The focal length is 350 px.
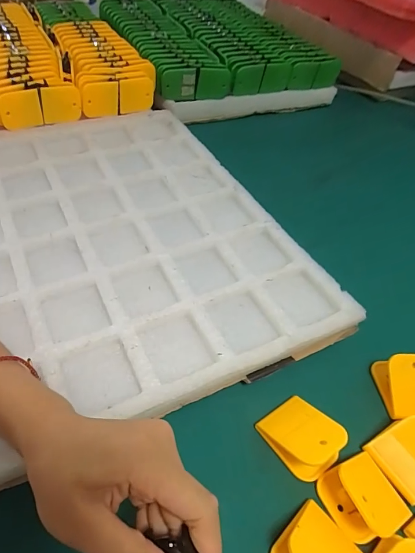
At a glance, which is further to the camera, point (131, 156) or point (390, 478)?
point (131, 156)

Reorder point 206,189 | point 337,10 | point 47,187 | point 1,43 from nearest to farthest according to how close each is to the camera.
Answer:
point 47,187
point 206,189
point 1,43
point 337,10

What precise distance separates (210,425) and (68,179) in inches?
12.97

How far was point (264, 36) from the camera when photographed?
768mm

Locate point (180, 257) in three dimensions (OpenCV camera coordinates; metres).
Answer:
(-0.034, -0.018, 0.369)

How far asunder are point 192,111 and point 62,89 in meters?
0.229

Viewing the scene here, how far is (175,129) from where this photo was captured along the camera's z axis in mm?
537

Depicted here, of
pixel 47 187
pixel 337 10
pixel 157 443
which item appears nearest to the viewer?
pixel 157 443

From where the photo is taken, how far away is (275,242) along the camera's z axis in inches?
15.93

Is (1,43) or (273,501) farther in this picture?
(1,43)

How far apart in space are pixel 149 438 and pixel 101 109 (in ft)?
1.664

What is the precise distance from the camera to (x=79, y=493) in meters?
0.153

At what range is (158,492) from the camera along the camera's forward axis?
155 millimetres

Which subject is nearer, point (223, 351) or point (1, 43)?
point (223, 351)

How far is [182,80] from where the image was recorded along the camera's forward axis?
592 millimetres

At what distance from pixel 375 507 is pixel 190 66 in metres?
0.632

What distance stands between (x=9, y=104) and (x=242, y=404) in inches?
18.43

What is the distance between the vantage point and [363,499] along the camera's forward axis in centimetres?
24.7

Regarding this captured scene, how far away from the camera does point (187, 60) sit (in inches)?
24.24

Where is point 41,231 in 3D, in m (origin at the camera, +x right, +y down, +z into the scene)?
(-0.182, -0.046, 0.356)

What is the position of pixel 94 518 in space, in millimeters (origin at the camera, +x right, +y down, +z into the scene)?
(-53, 111, 146)

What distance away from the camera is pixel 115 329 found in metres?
0.291

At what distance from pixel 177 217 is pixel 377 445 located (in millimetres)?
291
